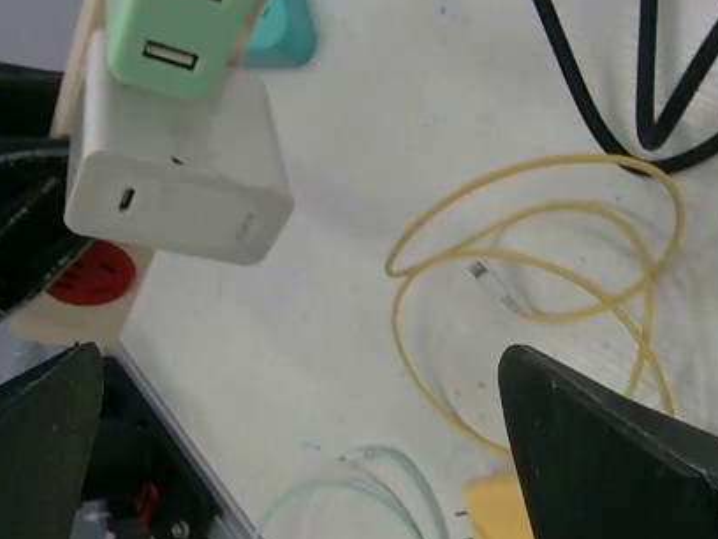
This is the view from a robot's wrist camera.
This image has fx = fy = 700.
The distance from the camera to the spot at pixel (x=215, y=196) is 0.171 m.
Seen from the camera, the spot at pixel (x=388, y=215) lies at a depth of 0.404 m.
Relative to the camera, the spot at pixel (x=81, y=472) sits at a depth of 0.131 m.
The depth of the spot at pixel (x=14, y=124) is 0.236 m.
